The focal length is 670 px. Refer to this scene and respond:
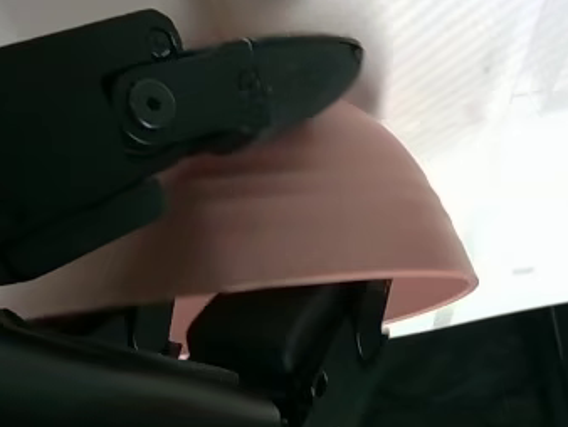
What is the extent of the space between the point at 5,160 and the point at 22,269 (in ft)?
0.045

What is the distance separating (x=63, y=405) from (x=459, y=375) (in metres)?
0.784

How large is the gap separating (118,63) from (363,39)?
4.02 inches

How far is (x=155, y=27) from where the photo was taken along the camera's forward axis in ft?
0.303

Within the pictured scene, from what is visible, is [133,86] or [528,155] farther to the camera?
[528,155]

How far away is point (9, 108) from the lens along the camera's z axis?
0.078 m

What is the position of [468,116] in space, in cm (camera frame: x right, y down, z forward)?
(6.1, -3.2, 22.0)

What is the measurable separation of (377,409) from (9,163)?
0.774 meters

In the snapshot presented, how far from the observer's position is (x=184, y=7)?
15.9 cm

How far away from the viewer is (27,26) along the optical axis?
0.158m

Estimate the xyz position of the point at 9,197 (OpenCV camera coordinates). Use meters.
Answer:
(-0.032, -0.002, 0.078)

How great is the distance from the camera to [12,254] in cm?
8.0

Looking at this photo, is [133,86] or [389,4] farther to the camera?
[389,4]

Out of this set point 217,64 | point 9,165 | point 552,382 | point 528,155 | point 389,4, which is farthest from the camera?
point 552,382

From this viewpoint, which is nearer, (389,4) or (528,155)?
(389,4)

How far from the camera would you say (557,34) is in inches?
7.26

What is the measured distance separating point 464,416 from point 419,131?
2.095 feet

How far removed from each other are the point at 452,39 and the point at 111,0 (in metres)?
0.090

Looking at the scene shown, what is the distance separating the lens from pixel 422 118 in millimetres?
218

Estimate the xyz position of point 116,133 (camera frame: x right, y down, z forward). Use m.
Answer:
(-0.022, -0.010, 0.087)

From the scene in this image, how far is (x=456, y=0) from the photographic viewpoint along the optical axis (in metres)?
0.167

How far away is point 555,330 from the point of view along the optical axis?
77.1cm

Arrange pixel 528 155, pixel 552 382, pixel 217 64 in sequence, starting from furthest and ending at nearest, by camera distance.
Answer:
pixel 552 382, pixel 528 155, pixel 217 64
